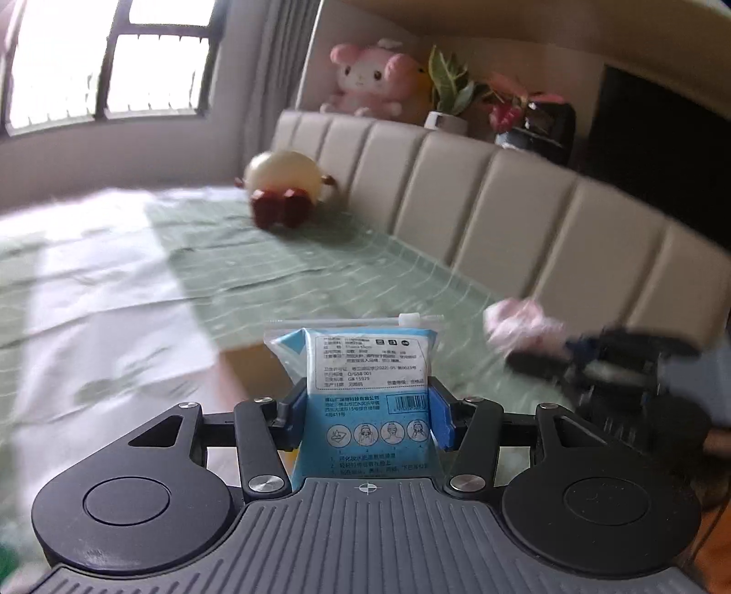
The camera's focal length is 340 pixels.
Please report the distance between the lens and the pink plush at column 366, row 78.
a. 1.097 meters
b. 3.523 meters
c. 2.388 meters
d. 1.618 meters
a

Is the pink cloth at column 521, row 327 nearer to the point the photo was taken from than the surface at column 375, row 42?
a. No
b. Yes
b

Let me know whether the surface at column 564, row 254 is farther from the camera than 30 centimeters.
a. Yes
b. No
a

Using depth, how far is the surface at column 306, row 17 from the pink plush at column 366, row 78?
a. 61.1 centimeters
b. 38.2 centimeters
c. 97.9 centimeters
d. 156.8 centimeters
c

